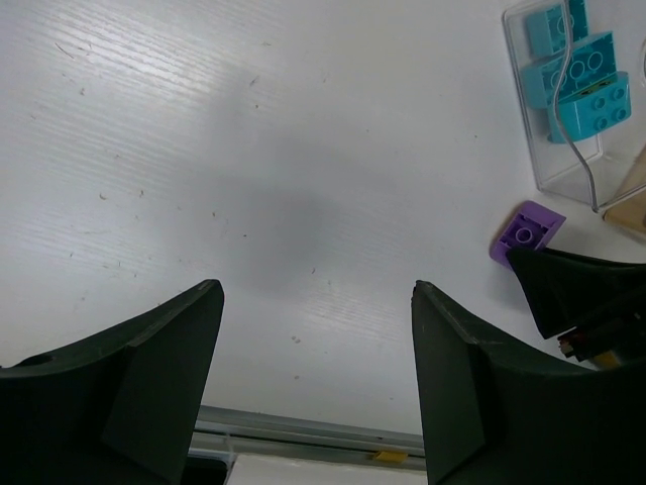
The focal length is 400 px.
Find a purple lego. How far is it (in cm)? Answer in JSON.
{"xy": [535, 224], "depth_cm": 34.2}
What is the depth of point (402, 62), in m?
0.290
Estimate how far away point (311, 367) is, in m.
0.363
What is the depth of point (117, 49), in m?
0.247
